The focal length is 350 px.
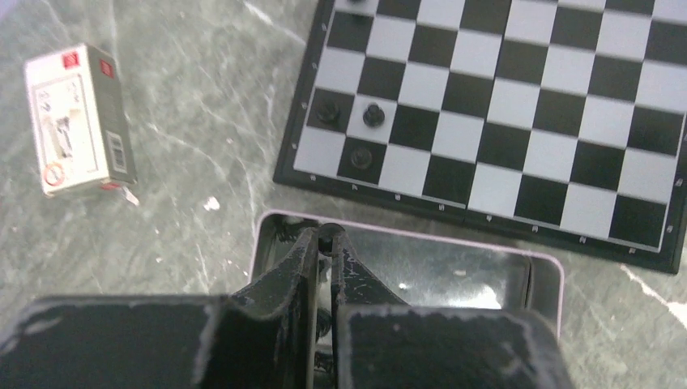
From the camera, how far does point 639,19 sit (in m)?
0.244

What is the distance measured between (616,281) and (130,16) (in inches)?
17.55

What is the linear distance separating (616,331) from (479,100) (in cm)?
18.9

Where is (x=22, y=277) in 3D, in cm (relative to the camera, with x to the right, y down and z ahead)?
(-27.4, 6.9, 29.6)

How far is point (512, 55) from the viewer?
0.825 feet

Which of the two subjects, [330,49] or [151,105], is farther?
[151,105]

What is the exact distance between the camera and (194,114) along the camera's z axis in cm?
29.2

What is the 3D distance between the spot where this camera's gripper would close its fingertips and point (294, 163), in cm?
12.4

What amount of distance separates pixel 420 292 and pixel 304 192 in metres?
0.117

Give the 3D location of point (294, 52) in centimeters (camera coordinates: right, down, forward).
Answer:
(-4.0, -11.9, 28.7)

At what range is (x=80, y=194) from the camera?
29.6cm

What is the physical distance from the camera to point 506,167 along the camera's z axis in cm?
24.6

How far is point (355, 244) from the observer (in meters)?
0.265

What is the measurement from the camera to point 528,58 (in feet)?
0.820

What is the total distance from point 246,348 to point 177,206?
10.85 inches

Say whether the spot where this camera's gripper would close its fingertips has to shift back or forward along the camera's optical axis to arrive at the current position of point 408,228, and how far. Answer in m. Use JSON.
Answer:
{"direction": "forward", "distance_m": 0.116}

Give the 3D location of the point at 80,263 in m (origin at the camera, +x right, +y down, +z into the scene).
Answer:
(-0.221, 0.057, 0.292)

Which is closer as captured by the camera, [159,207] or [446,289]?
[446,289]

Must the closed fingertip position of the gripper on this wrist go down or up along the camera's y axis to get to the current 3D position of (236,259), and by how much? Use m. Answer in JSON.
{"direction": "down", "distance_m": 0.033}

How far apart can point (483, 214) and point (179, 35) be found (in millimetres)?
289

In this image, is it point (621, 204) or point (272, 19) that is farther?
point (272, 19)

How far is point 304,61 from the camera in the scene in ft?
0.880

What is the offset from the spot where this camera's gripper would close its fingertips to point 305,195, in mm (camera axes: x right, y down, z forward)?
(-23, -18, 126)

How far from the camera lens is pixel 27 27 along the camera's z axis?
0.316m

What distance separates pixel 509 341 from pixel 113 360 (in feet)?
0.117
